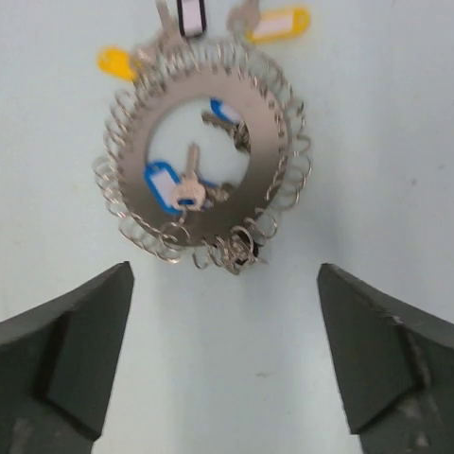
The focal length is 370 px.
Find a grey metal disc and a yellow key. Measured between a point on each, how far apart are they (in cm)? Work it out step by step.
Grey metal disc: pixel (258, 108), depth: about 27.7 cm
Yellow key: pixel (288, 23), depth: about 27.4 cm
Difference across the image: about 6.7 cm
Depth difference = 27.7 - 27.4 = 0.3 cm
Distance = sqrt(difference across the image^2 + depth difference^2) = sqrt(6.7^2 + 0.3^2) = 6.7 cm
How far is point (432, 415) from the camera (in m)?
0.069
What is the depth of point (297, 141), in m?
0.267
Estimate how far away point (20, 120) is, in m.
0.345
